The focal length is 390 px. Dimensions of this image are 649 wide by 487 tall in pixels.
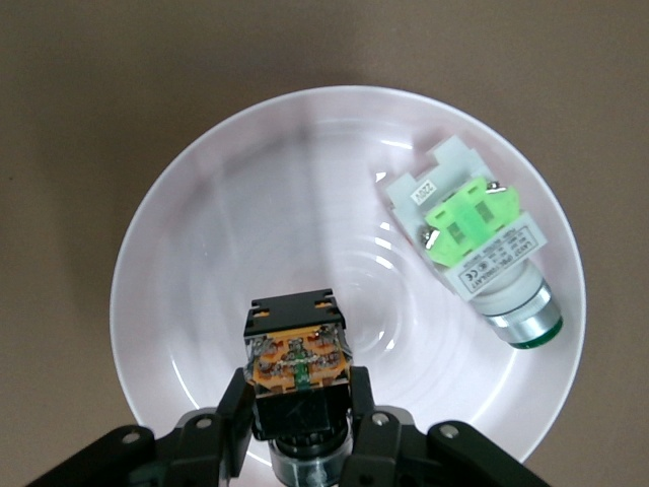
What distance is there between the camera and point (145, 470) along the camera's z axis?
4.08 inches

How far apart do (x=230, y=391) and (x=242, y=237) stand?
5.8 centimetres

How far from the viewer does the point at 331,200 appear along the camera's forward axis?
0.157 meters

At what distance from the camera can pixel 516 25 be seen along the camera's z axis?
5.92 inches

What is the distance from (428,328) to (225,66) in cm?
13.5

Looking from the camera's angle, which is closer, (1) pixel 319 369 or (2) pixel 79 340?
(1) pixel 319 369

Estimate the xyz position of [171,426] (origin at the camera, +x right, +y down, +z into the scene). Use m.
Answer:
(-0.065, 0.076, 0.163)

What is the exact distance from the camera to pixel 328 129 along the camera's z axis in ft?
0.482

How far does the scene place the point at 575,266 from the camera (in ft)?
0.484

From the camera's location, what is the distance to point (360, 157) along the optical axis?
153mm

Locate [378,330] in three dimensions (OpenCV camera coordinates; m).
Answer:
(0.022, 0.036, 0.168)

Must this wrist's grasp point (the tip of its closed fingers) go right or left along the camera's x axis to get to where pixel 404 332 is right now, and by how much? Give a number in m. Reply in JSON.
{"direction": "right", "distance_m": 0.044}

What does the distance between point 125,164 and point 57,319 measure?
74 millimetres

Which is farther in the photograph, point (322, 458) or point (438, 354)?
point (438, 354)

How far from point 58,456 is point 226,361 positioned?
0.094 metres

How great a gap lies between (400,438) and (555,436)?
0.396 ft

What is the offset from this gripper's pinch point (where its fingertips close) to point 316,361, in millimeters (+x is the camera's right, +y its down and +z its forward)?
(7, -20, -30)

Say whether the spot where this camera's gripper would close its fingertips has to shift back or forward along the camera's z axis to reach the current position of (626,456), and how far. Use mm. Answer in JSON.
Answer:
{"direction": "forward", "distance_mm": 23}

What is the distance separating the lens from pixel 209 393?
0.557ft

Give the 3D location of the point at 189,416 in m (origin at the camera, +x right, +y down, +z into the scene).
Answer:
(-0.043, 0.053, 0.120)

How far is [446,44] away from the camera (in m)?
0.151

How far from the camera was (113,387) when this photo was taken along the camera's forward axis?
0.173m

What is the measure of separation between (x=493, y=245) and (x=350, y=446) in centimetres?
8.9

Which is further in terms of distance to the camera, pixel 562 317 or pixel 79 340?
pixel 79 340

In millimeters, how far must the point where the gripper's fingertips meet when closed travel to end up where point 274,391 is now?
34
